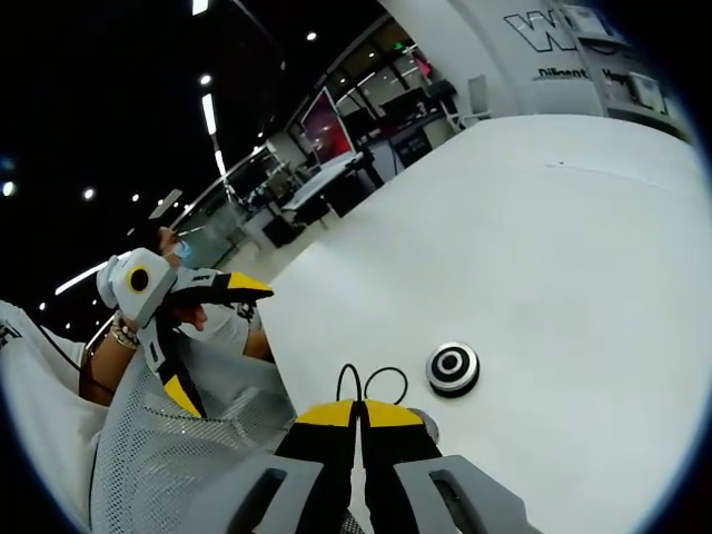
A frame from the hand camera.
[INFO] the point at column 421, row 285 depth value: 0.28 metres.
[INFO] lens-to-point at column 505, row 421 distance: 0.12 metres.
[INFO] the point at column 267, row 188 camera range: 3.45 metres.
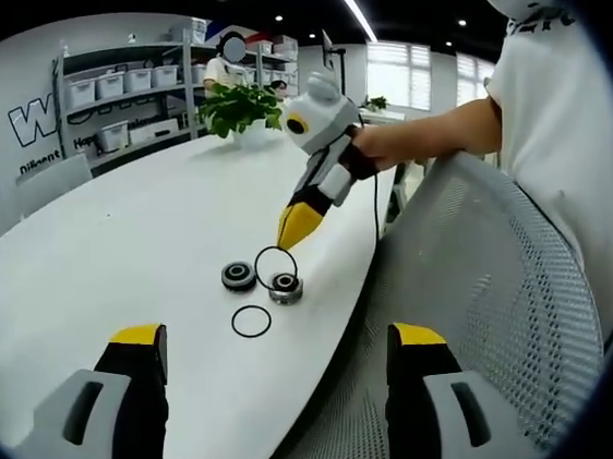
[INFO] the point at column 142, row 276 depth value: 0.28 metres.
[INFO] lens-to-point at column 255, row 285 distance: 0.28 metres.
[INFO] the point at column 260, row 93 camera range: 0.81 metres.
